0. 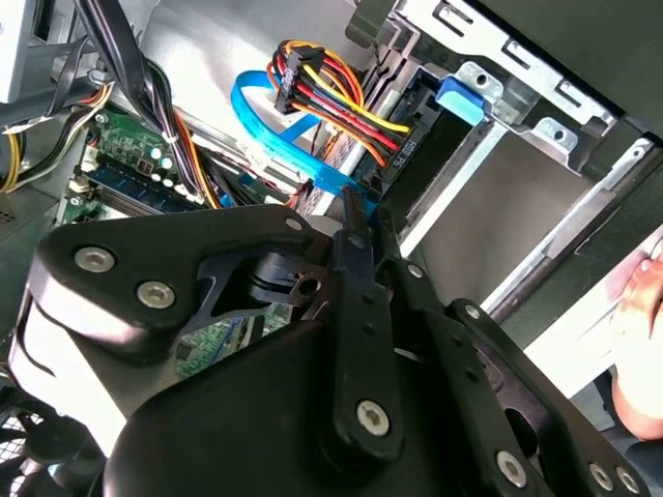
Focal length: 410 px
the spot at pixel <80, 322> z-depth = 6.8 cm.
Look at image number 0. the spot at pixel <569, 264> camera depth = 15.3 cm.
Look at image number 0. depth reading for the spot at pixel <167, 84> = 22.6 cm.
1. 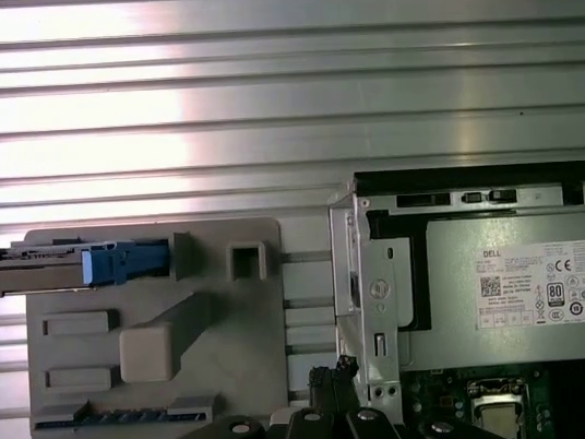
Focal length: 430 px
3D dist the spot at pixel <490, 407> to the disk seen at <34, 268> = 34.7 cm.
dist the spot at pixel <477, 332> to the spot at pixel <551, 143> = 24.5 cm.
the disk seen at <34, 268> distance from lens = 22.4 cm.
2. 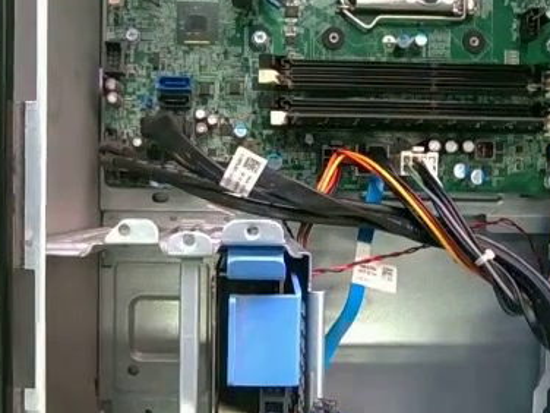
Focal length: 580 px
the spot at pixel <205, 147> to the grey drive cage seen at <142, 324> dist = 10.3 cm.
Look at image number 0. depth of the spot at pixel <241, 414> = 6.5 cm.
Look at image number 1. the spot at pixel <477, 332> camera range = 21.8 cm.
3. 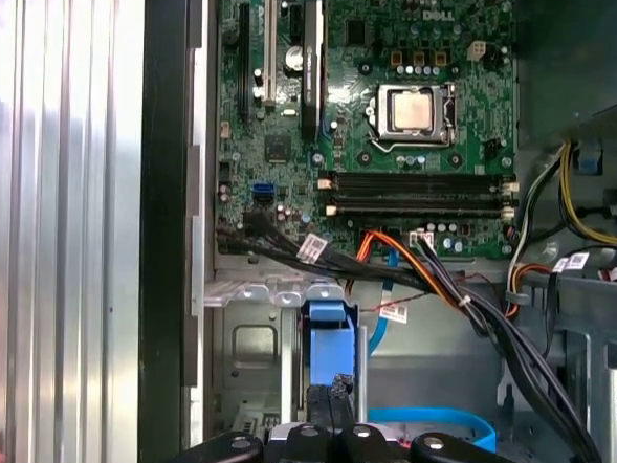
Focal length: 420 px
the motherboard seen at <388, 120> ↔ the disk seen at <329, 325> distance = 20.0 cm.
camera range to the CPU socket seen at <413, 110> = 33.9 cm.
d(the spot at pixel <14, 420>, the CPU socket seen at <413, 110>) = 42.4 cm.
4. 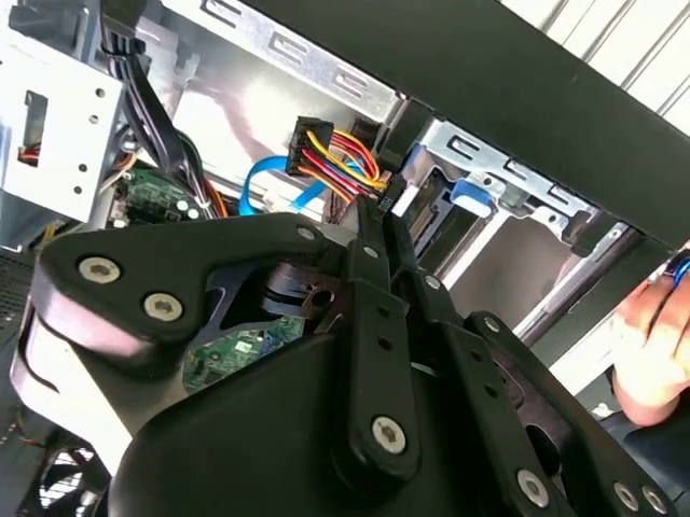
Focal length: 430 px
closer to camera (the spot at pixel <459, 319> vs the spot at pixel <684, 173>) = The spot at pixel <459, 319>.
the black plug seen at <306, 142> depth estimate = 17.1 cm.
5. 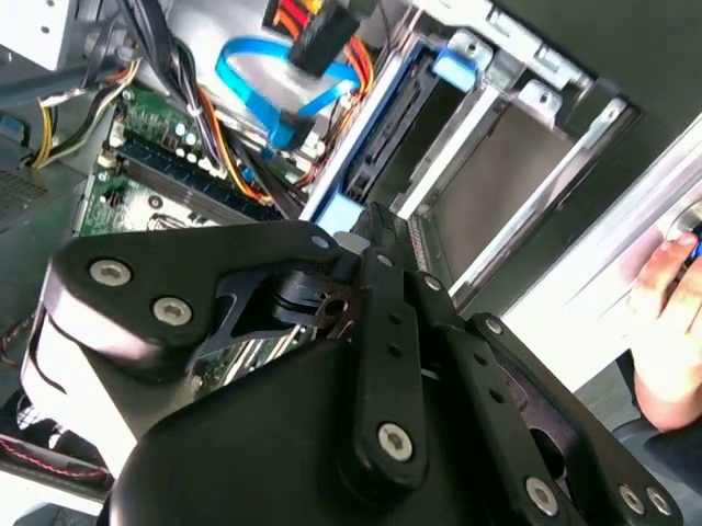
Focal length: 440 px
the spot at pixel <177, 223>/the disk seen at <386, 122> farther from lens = The spot at pixel <177, 223>.
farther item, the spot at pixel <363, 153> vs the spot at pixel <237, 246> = The spot at pixel <363, 153>.
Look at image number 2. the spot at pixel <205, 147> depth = 30.0 cm.
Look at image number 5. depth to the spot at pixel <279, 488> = 5.9 cm.
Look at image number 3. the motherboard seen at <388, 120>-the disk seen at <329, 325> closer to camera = The disk.
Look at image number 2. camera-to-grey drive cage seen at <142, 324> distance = 31.5 cm.
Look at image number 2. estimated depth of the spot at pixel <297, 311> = 16.6 cm.
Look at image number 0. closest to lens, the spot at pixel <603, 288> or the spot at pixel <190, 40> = The spot at pixel <190, 40>.
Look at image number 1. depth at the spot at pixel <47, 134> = 38.3 cm.
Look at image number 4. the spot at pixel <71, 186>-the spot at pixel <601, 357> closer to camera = The spot at pixel <71, 186>.
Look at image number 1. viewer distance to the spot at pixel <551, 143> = 37.8 cm.
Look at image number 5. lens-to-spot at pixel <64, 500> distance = 30.7 cm.
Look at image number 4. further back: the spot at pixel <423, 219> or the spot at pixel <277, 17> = The spot at pixel <423, 219>.
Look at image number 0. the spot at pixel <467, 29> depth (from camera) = 12.0 cm.
